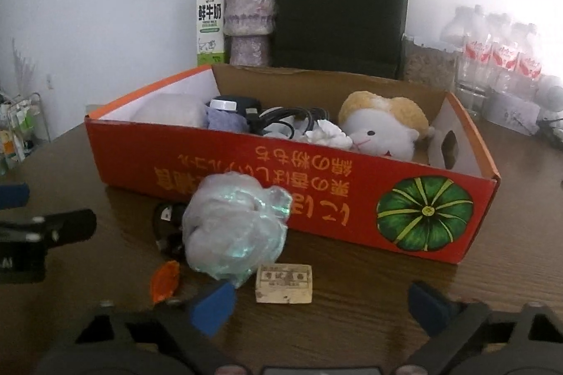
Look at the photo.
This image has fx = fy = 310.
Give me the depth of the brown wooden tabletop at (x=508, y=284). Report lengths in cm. 18.9 cm
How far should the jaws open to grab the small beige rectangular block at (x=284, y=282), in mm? 31 mm
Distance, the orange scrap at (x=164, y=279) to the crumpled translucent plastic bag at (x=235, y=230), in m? 0.059 m
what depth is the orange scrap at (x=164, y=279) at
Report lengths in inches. 6.4 in
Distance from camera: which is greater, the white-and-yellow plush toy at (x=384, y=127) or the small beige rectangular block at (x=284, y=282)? the white-and-yellow plush toy
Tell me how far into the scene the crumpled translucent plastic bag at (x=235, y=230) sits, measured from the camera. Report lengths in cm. 15.1 cm
